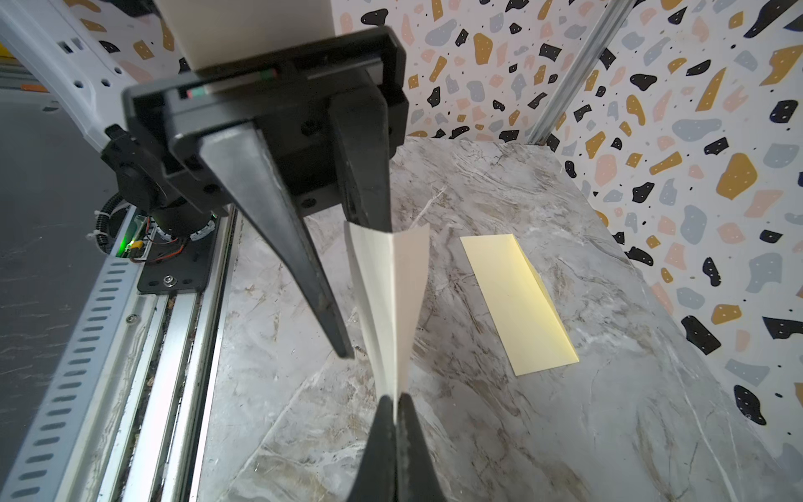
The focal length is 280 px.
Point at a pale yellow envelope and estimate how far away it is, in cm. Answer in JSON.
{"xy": [522, 311], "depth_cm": 43.5}
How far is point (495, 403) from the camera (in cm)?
35.0
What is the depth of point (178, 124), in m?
0.09
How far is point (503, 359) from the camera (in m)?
0.39
